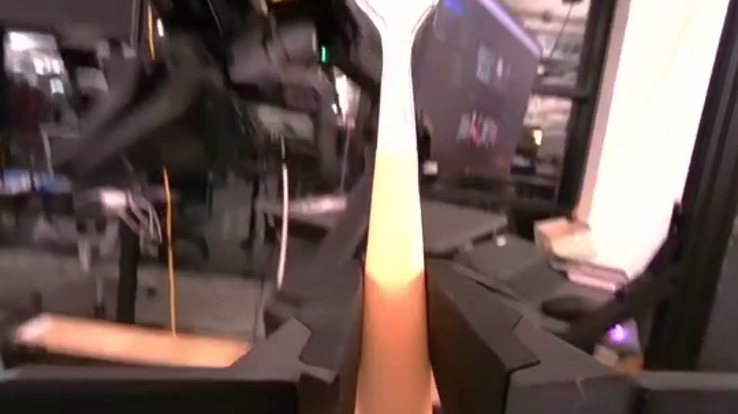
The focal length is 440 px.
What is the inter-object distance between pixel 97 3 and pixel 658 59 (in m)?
3.580

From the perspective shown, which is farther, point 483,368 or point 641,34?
point 641,34

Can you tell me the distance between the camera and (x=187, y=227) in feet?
11.375

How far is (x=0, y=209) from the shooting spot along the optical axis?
1638 millimetres

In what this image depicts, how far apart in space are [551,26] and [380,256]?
3.560 m

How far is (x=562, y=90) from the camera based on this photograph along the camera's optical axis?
10.617ft

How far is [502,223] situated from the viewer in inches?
49.29

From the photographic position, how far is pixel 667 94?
2.681m

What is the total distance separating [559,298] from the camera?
0.830 meters

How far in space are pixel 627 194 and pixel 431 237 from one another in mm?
2365

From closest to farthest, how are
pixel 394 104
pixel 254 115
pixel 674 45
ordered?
pixel 394 104, pixel 254 115, pixel 674 45

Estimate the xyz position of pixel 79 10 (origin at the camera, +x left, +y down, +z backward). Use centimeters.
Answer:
(191.5, -130.4, -280.0)

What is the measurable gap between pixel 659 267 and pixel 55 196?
200.4 cm

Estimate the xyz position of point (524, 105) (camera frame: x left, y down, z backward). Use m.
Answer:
(-0.406, -0.266, -1.175)

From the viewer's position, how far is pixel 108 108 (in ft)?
0.731

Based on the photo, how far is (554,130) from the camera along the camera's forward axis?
331.1cm

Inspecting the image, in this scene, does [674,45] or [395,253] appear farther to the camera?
[674,45]

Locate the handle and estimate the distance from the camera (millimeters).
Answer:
[394, 279], 99 millimeters
